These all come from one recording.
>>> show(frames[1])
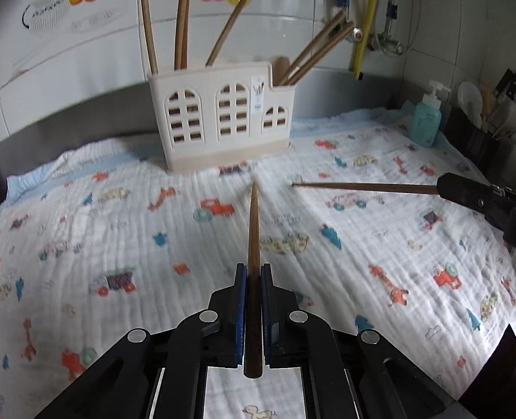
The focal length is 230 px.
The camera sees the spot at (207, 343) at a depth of 67mm.
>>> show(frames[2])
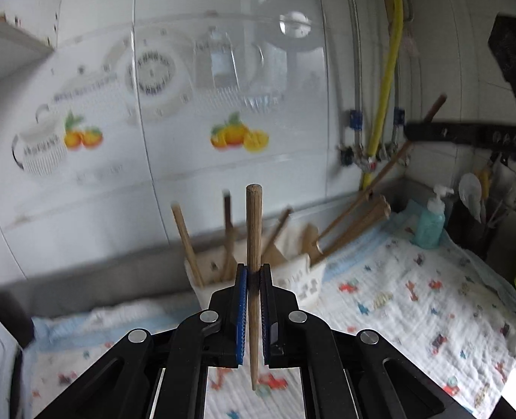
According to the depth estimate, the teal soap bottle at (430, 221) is 445mm from the camera.
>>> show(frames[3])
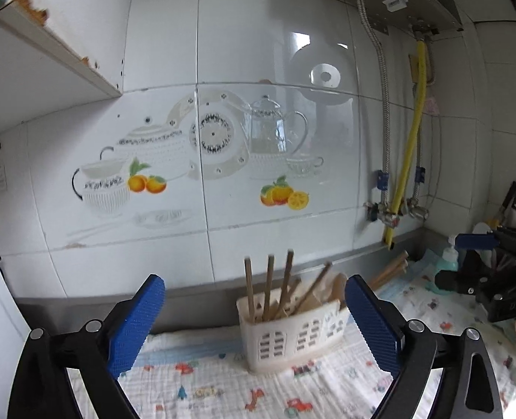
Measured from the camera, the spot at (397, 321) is 70mm away.
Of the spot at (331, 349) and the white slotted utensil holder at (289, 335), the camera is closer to the white slotted utensil holder at (289, 335).
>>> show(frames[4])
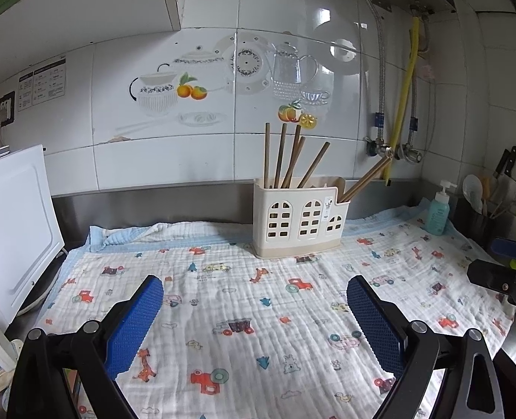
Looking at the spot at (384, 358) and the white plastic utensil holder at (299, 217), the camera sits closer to the spot at (384, 358).
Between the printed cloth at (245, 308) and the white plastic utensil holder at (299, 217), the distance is 190mm.
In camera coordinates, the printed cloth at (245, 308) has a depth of 320mm.
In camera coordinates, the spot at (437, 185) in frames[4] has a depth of 611mm.
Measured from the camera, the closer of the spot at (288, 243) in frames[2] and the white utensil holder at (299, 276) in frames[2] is the white utensil holder at (299, 276) in frames[2].
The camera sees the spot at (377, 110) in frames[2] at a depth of 424mm.
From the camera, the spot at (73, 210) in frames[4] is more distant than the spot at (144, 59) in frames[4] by 57mm.
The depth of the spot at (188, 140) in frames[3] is 350mm.
